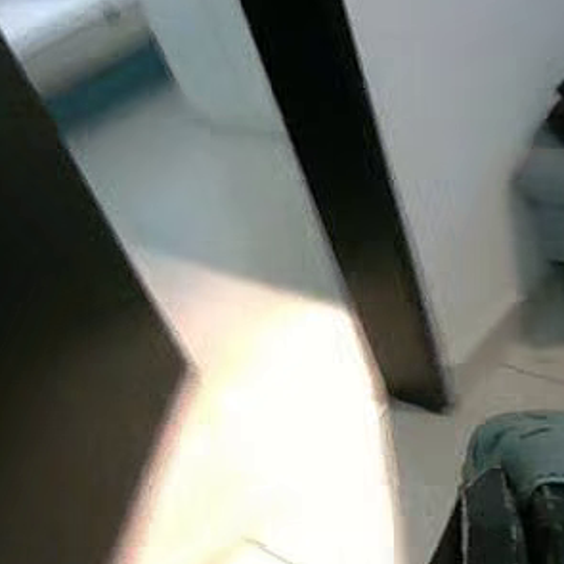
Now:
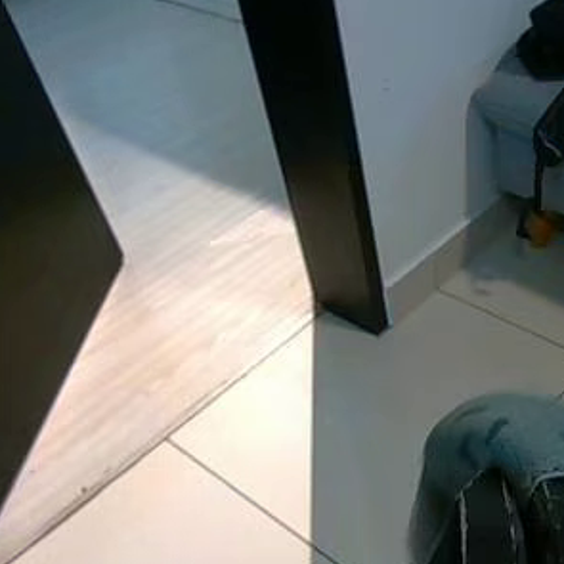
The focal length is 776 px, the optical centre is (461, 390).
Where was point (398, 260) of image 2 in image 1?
[457, 340]
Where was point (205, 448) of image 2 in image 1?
[288, 544]
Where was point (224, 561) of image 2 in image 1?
out of view
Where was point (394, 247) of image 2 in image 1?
[451, 328]
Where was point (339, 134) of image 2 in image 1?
[388, 226]
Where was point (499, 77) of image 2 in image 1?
[536, 153]
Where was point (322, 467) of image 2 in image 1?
[404, 552]
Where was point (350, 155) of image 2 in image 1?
[401, 244]
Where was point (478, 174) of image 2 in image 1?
[525, 247]
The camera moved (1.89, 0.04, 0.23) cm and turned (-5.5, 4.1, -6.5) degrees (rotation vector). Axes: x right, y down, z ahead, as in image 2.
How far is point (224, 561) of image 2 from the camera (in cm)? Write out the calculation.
Match in image 1: out of view, so can't triangulate
Depth by eye ≈ 103.4 cm
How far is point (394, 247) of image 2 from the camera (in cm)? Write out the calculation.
Match in image 1: (451, 328)
Lens distortion: small
Corrected for the turn = (451, 328) rotated by (5.5, -4.1, 6.5) degrees = (406, 248)
Parallax in x = 406 - 394 = 12 px
Pixels from centre = 406 - 461 = -55 px
Depth = (focal length * move right - pixels from centre * move ahead) / parallax = (776 * 1.89 - (-55) * 0.23) / 12 = (1466.64 - (-12.65)) / 12 = 1479.29 / 12 = 123.3 cm
